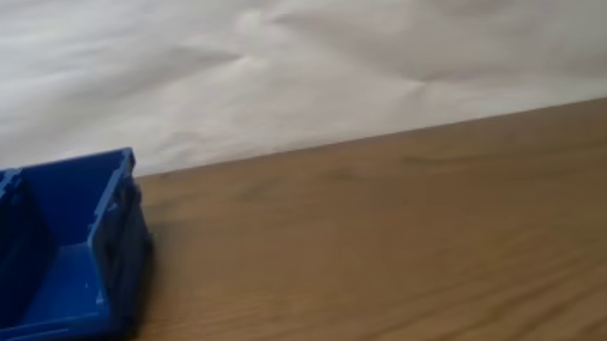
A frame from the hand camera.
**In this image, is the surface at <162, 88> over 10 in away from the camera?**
Yep

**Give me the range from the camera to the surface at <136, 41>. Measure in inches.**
21.6 in

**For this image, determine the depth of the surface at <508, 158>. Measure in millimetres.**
541 mm

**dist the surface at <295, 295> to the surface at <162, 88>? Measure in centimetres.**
27.9 cm

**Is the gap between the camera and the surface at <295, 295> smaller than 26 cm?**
Nope

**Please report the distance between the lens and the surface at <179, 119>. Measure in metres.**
0.582 m

